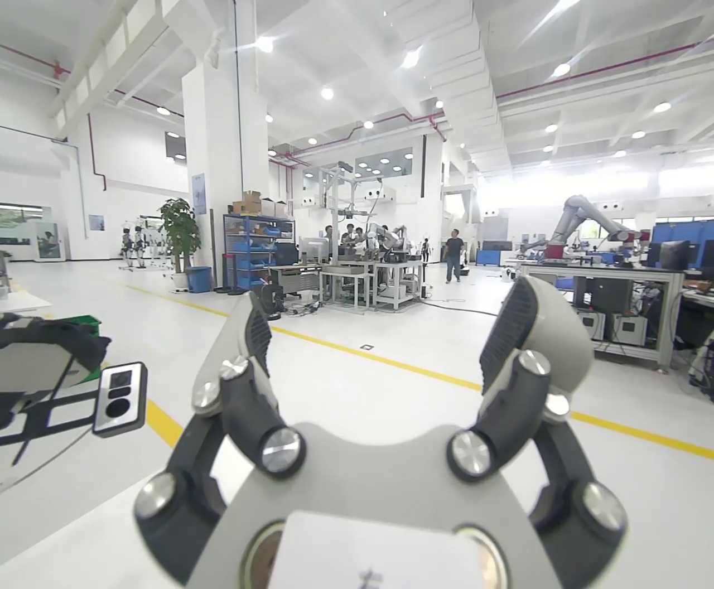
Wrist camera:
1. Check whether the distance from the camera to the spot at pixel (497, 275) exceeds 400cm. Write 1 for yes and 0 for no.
1
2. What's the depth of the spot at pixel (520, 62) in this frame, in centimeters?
Roughly 647.8cm from the viewpoint.
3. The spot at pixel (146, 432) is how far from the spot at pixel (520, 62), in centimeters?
Best guess: 961.3cm.
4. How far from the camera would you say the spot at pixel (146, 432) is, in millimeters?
1437mm.
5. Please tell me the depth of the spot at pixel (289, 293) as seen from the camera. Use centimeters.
It's about 453.0cm away.
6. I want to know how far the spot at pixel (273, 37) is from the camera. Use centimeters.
Looks like 570.4cm.
